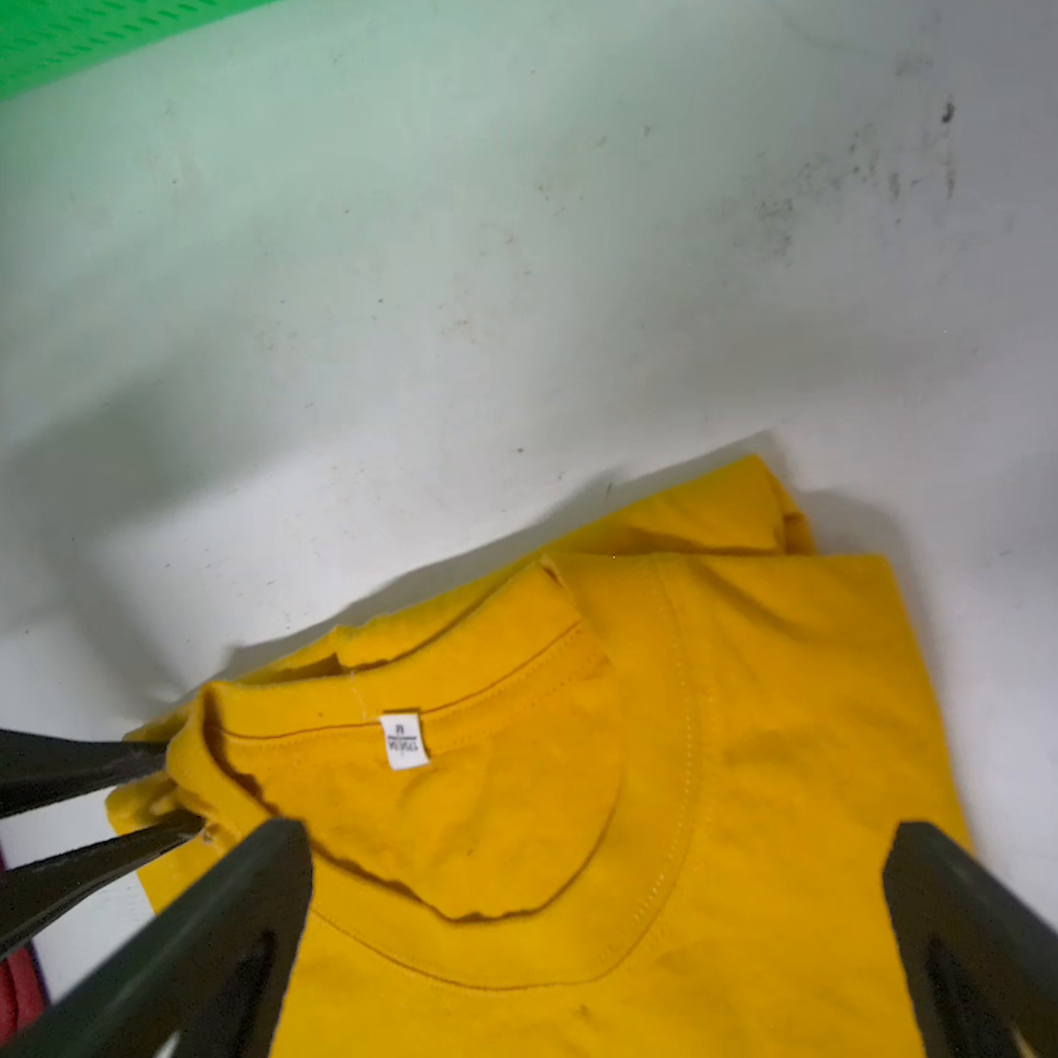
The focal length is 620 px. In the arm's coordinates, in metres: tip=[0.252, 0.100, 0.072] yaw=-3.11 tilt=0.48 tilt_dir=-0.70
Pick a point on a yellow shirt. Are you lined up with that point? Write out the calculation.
Yellow shirt: at (747, 717)
Going straight down, the gripper lands at: (673, 689)
Error right in the picture: about 0.018 m
Error up in the picture: about -0.005 m
Picture right, in the arm's axes = (cos(yaw), sin(yaw)) = (cos(-3.11), sin(-3.11)) = (-1.000, -0.032)
Picture up, in the arm's axes = (-sin(yaw), cos(yaw)) = (0.032, -1.000)
Move = error right * picture right + error up * picture up = 0.018 * (-1.000, -0.032) + (-0.005) * (0.032, -1.000) = (-0.018, 0.004) m
Target = tip + move = (0.252, 0.100) + (-0.018, 0.004) = (0.234, 0.104) m
Distance to move = sqrt((-0.018)^2 + 0.004^2) = 0.018 m
Lined up (within 0.02 m)? 0.018 < 0.02, so yes
